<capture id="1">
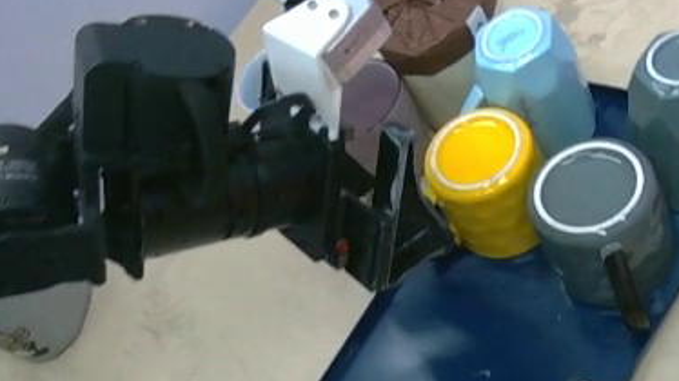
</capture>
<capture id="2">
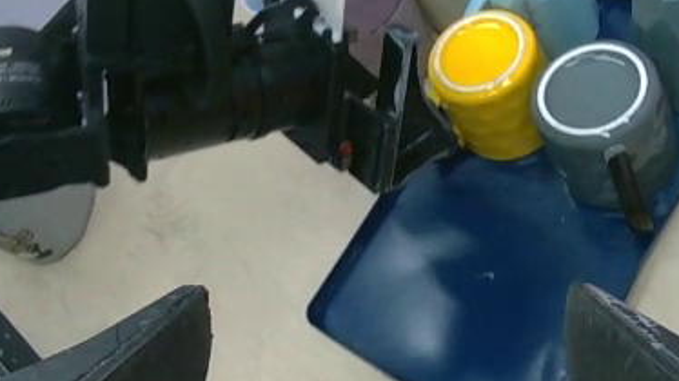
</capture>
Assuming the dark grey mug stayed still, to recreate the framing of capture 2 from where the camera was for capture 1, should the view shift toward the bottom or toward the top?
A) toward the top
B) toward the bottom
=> B)
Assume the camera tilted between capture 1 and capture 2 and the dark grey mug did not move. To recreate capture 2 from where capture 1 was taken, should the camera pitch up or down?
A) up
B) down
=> B)
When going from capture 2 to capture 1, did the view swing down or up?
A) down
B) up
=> B)
